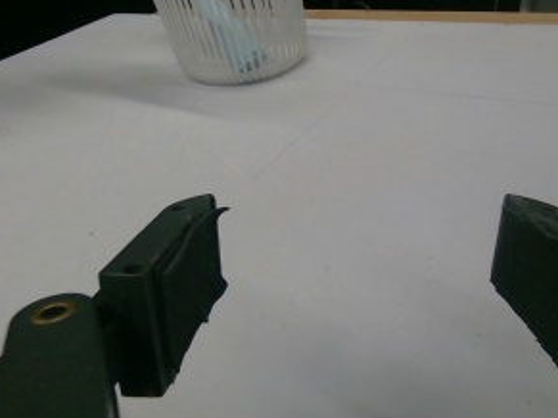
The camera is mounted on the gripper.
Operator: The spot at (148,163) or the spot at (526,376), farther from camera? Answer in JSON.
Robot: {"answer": "spot at (148,163)"}
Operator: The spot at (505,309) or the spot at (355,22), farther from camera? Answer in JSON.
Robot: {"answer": "spot at (355,22)"}
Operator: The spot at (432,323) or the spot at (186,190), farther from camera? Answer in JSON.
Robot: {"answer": "spot at (186,190)"}
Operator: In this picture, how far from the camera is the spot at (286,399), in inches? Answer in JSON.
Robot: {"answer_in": 5.7}
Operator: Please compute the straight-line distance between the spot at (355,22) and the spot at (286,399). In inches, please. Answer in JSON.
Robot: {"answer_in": 15.9}
